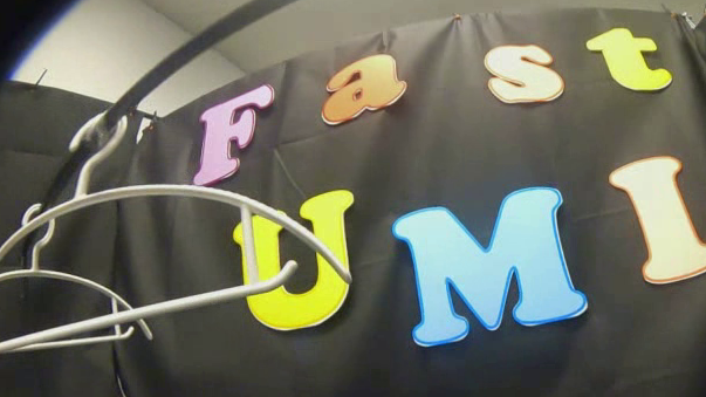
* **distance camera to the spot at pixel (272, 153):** 963 mm
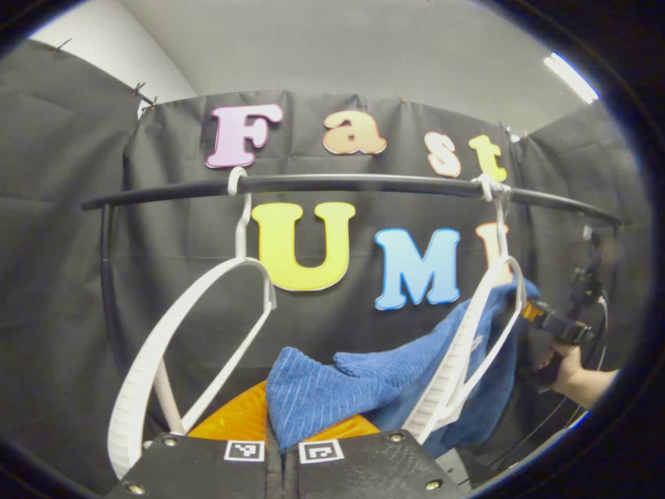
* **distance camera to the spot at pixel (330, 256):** 820 mm
